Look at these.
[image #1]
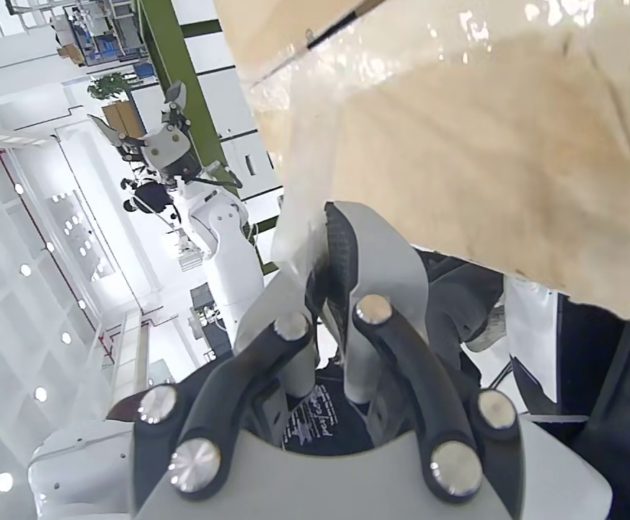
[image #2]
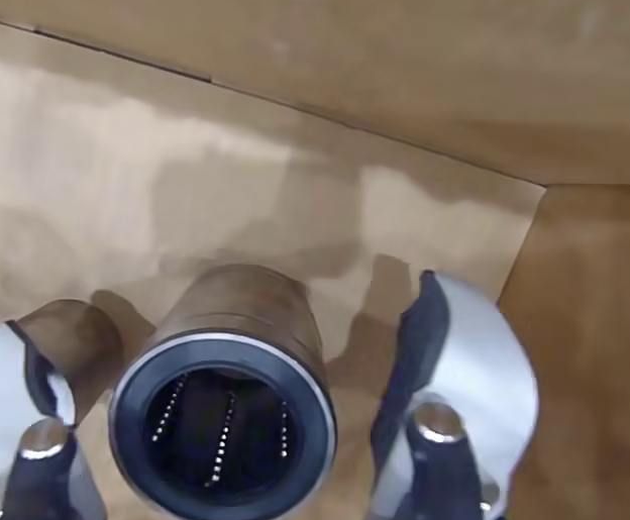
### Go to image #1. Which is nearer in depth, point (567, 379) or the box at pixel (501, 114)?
The box at pixel (501, 114).

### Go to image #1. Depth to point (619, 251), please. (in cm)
Around 9.2 cm.

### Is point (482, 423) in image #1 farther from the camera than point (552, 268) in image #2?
No.

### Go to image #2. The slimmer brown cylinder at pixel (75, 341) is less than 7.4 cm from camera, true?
No.

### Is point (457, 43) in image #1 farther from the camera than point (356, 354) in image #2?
No.

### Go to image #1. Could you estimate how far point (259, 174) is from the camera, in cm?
Around 189.7 cm.

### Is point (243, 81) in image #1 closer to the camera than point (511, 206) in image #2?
No.

